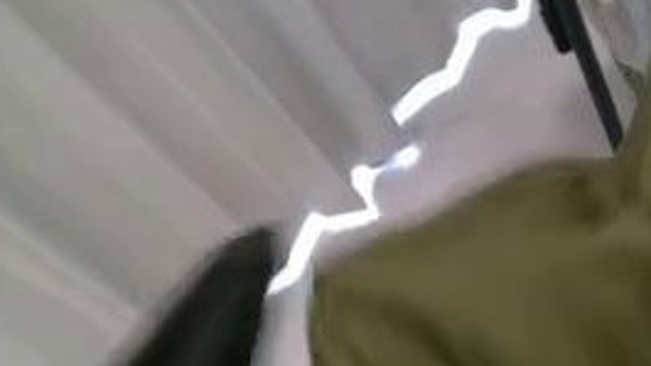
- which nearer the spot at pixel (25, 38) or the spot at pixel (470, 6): the spot at pixel (25, 38)
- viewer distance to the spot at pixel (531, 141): 1.58 meters
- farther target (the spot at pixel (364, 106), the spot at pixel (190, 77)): the spot at pixel (364, 106)
